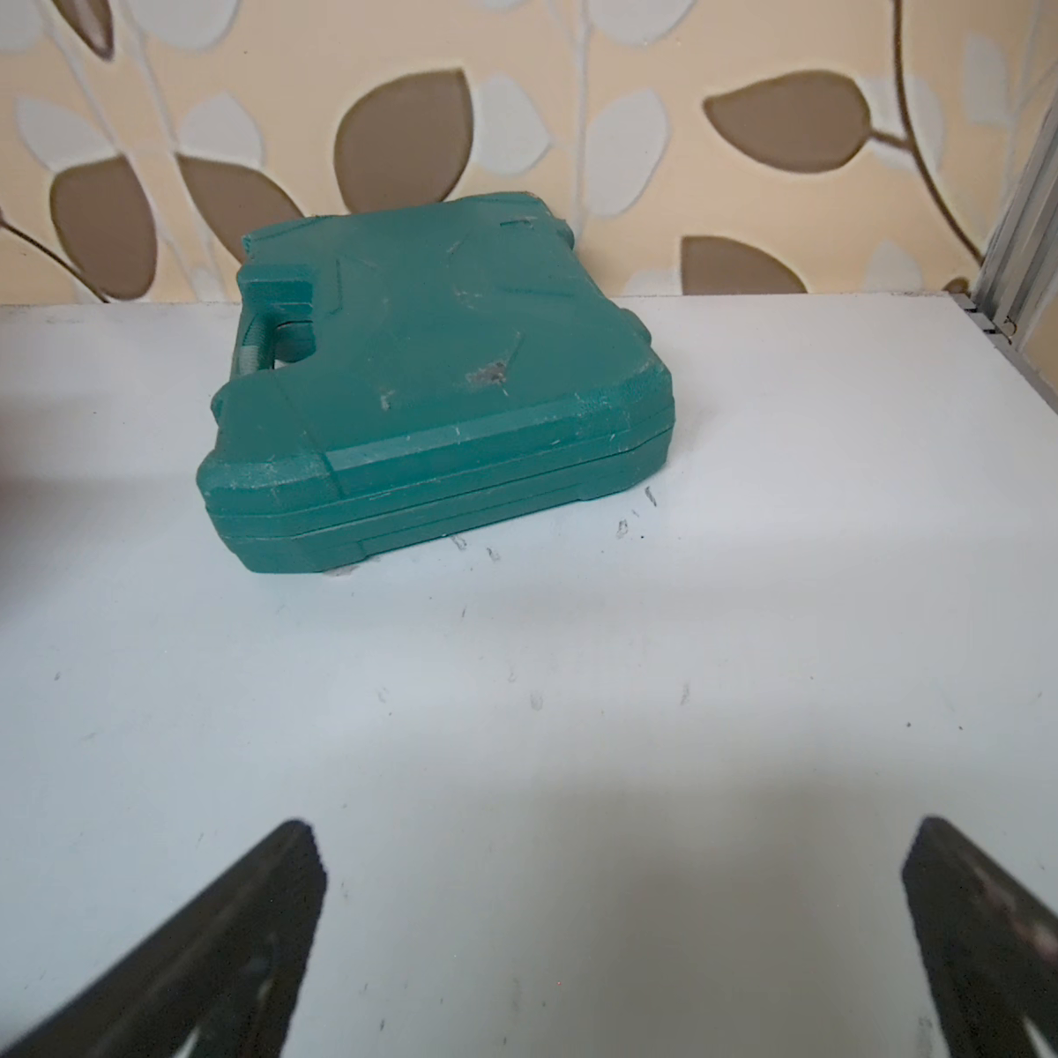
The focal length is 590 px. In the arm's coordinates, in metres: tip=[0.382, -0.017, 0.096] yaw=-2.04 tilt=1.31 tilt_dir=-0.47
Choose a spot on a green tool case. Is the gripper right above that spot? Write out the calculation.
Green tool case: pixel (441, 376)
Where the gripper would land: (611, 1000)
Gap right in the image ≈ -0.073 m
Gap up in the image ≈ 0.194 m
Image right, in the arm's axes = (cos(yaw), sin(yaw)) = (cos(-2.04), sin(-2.04)) = (-0.452, -0.892)
Image up, in the arm's axes = (-sin(yaw), cos(yaw)) = (0.892, -0.452)
Move = gap right × image right + gap up × image up = -0.073 × (-0.452, -0.892) + 0.194 × (0.892, -0.452) = (0.206, -0.023) m
Target = tip + move = (0.382, -0.017) + (0.206, -0.023) = (0.588, -0.040) m
Length of the move = √(0.206² + (-0.023)²) = 0.207 m
Lined up (within 0.02 m)? 0.207 ≥ 0.02, so no
